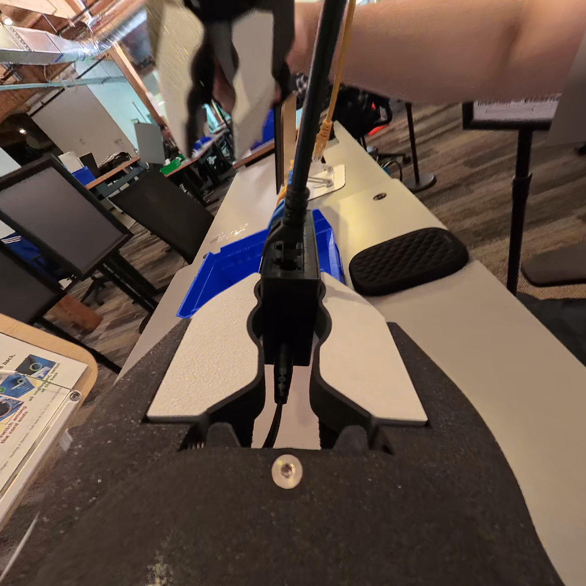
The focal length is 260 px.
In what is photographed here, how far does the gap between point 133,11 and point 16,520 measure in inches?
250.50

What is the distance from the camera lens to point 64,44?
395.9cm

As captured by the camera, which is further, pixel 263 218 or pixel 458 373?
pixel 263 218

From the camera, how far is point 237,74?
0.535 feet

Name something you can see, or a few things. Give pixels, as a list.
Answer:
- loose orange plug [322, 140]

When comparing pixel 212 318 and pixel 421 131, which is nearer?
pixel 212 318

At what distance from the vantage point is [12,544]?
125.1cm

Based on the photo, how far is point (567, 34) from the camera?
0.228 m

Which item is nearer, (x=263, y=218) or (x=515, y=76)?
(x=515, y=76)

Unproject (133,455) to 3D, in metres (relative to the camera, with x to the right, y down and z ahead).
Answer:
(-0.034, 0.035, 0.055)

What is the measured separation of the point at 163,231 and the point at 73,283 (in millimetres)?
4359

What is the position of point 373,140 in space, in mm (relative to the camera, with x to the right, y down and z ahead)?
(990, -1879, 3153)

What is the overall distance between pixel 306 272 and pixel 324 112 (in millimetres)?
2014

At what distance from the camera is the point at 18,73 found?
15.028 ft

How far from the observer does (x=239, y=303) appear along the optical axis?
0.102m

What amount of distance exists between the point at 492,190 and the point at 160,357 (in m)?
2.071

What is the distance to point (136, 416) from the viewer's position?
62mm

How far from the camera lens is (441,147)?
2.269m
